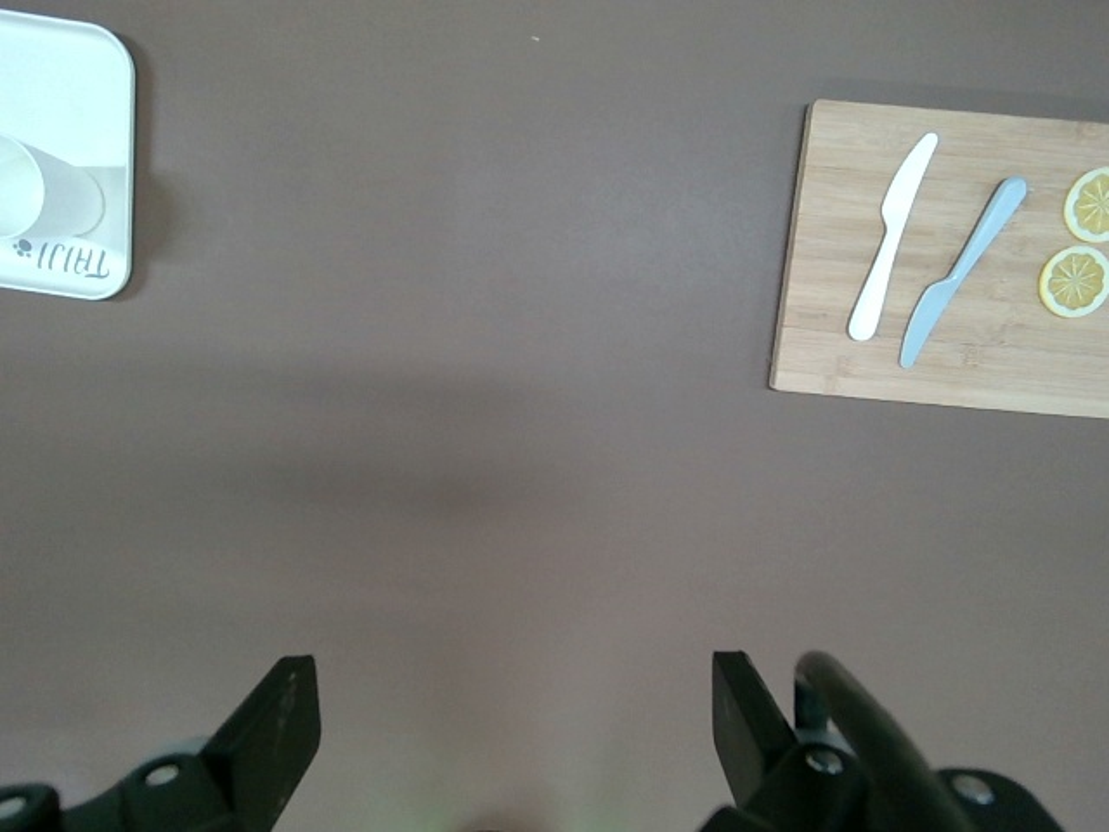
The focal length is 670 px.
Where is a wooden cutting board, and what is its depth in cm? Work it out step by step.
Position in the image: (998, 354)
Endpoints: (939, 402), (964, 114)
Apparent size = sqrt((964 - 939)**2 + (402 - 114)**2) = 289 px
Actual size ~ 23.9 cm
Depth = focal length * actual size / apparent size = 670 * 23.9 / 289 = 55.4 cm
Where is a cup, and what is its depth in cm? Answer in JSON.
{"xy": [47, 198], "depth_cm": 51.1}
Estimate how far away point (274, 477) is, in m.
0.613
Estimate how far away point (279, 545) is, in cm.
62.5
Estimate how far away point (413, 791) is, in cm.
67.0
